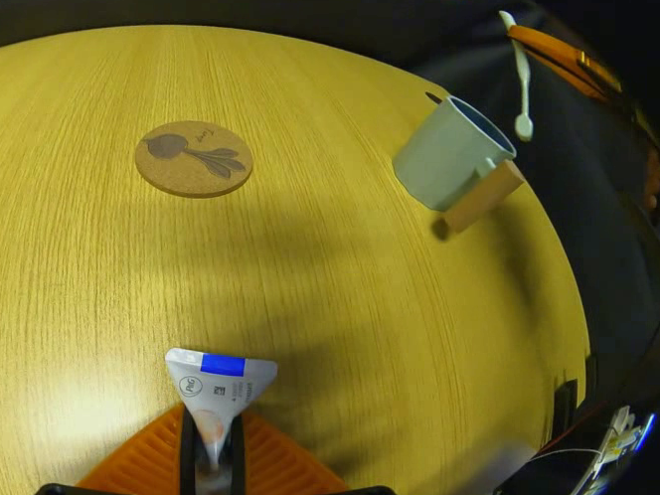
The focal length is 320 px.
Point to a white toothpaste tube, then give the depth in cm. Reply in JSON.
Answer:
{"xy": [219, 386], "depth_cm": 11.4}

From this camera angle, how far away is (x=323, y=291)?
190 millimetres

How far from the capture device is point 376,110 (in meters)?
0.378

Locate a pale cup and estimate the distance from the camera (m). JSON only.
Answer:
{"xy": [449, 155], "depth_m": 0.242}

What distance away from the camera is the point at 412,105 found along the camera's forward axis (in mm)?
468

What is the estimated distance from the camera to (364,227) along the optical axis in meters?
0.232

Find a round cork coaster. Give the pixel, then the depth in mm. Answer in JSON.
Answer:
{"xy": [193, 159], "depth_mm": 194}

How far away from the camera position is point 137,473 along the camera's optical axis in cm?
6.2

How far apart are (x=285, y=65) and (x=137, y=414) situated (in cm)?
43.1

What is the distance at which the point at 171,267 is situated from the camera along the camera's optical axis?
154 millimetres

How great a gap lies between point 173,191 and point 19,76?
0.942 feet

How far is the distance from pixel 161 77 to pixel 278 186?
0.185m

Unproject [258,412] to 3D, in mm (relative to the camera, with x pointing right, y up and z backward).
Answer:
(-30, -93, -137)

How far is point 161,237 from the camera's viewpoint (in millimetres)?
159

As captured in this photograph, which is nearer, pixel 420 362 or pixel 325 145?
pixel 420 362

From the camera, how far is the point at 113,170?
166mm

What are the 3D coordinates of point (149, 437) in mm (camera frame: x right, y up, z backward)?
(-62, -82, -84)

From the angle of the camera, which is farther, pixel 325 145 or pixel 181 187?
pixel 325 145

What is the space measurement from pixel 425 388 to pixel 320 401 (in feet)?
0.269

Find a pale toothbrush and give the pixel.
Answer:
(524, 72)

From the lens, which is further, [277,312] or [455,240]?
[455,240]
